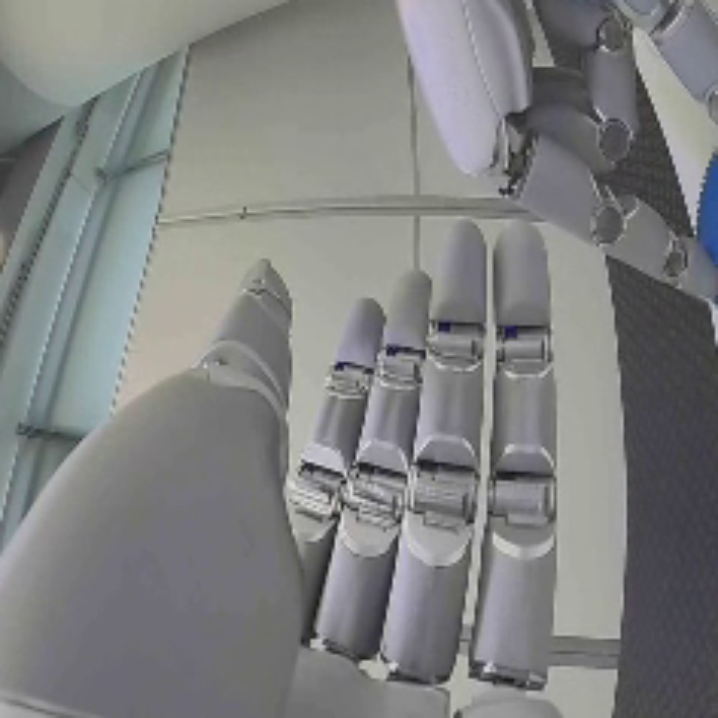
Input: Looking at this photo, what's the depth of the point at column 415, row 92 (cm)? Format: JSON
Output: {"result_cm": 115.4}
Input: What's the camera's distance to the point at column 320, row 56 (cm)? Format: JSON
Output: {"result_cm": 127.6}
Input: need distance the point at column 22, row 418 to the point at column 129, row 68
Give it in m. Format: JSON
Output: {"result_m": 1.393}
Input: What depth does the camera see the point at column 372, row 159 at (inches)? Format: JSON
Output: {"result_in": 44.1}
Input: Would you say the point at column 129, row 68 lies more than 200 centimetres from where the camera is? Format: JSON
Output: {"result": false}
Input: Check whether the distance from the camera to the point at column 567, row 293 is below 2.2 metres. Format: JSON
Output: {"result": true}
